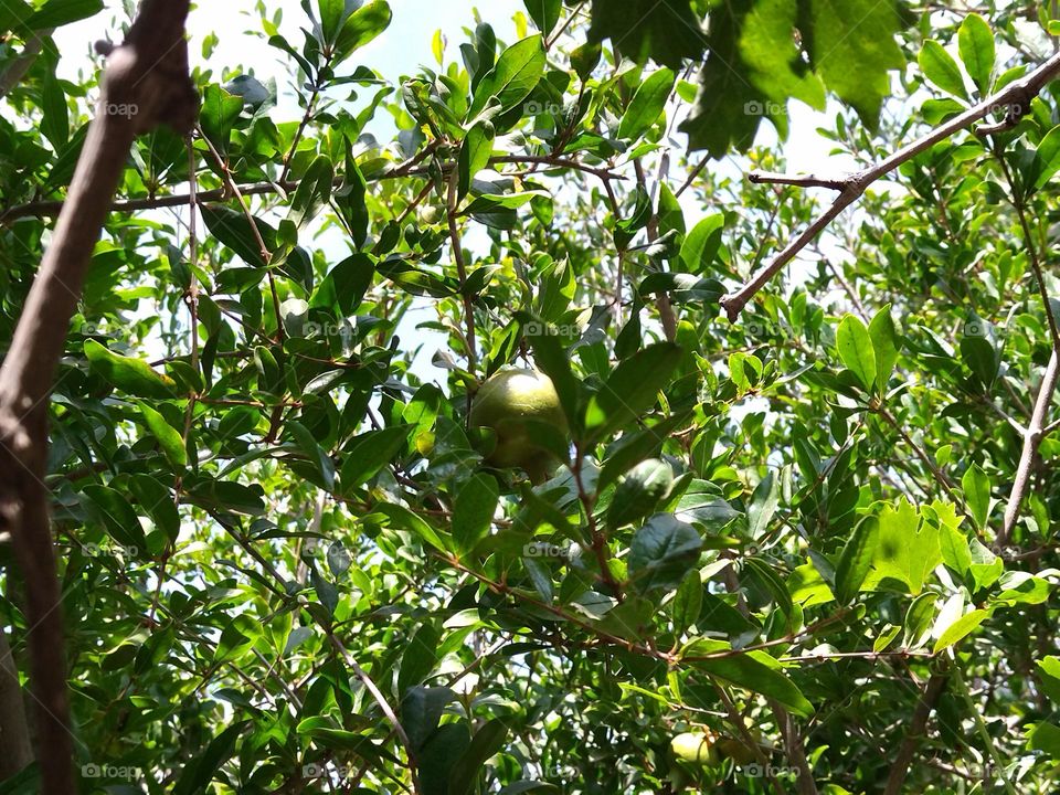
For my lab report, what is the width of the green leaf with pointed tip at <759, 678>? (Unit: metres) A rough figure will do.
0.02 metres
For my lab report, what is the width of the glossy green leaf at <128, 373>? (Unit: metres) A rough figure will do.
0.02 metres
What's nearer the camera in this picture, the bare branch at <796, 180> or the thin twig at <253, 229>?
The bare branch
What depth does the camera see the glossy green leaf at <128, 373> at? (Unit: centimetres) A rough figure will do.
86 centimetres
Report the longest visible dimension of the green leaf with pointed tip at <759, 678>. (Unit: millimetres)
62 millimetres
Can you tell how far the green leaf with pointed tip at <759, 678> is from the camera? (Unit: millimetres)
703 millimetres
